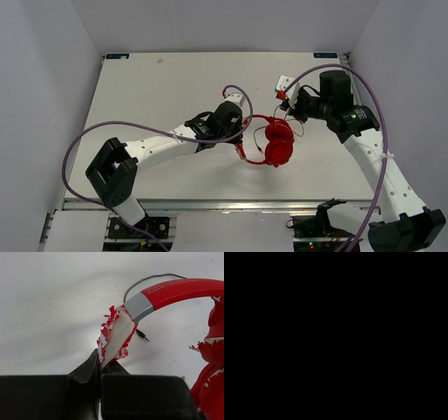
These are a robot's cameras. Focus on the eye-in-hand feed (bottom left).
Estimate the distance between the camera and the red headband at [175, 290].
It's about 8.4 cm away.
For the log: distance between the surface at [29, 358] and the red headband at [175, 290]?
It comes to 22.7 cm.
What's the depth of the surface at [195, 340] in this frame?
About 31.4 cm from the camera.
